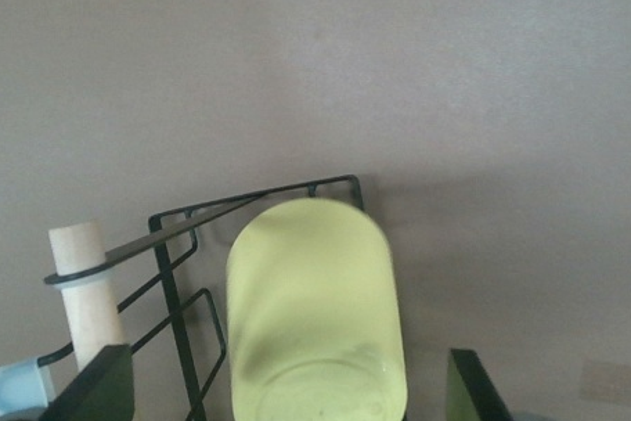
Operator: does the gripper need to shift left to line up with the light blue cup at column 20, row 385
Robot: Yep.
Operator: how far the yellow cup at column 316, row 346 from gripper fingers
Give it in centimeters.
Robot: 0.8
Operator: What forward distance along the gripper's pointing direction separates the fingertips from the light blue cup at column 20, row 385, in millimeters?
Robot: 19
